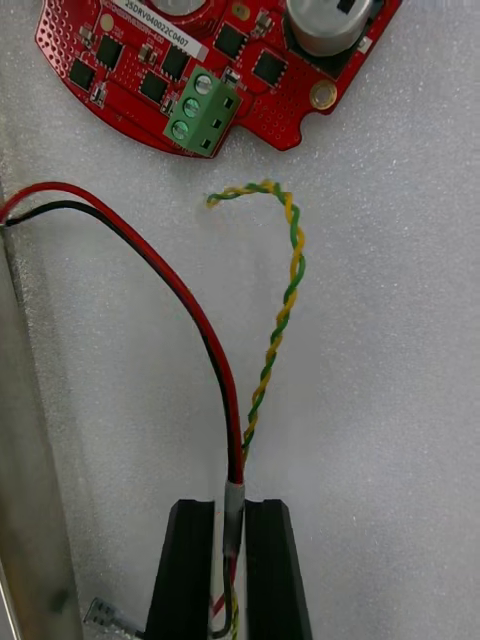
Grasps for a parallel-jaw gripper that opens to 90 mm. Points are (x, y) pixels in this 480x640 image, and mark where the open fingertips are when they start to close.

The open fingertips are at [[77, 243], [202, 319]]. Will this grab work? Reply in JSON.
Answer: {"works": false, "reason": "misses"}

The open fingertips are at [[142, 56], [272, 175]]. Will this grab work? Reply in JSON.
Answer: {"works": true}

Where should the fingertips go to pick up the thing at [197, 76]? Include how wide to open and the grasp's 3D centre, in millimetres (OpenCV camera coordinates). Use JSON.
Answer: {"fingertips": [[150, 75], [263, 158]], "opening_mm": 32, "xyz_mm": [-6, -47, 91]}

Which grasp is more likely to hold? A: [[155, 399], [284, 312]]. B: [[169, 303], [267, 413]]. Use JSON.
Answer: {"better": "A", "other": "slips"}

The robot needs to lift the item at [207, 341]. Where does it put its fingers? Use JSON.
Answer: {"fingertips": [[158, 388], [292, 340]]}

